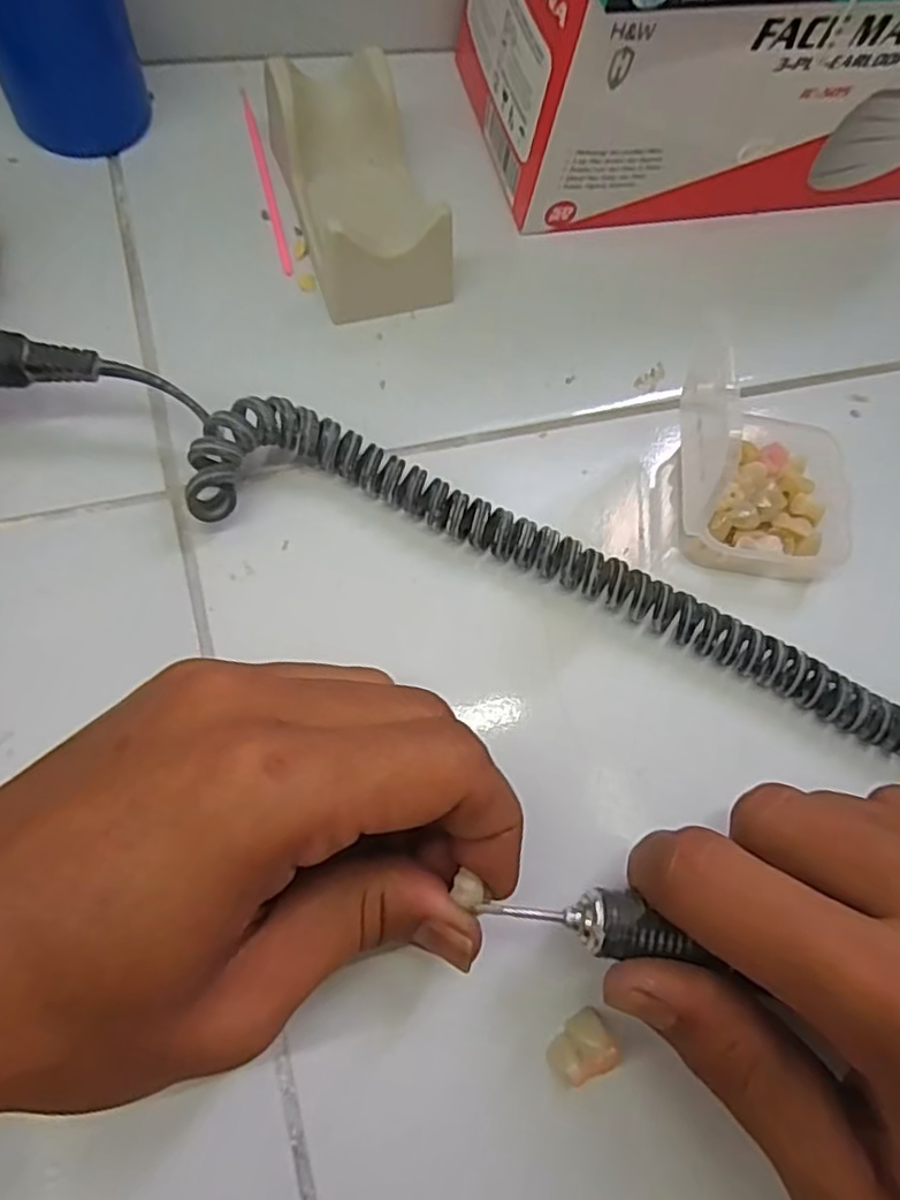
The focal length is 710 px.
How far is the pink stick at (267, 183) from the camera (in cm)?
27.2
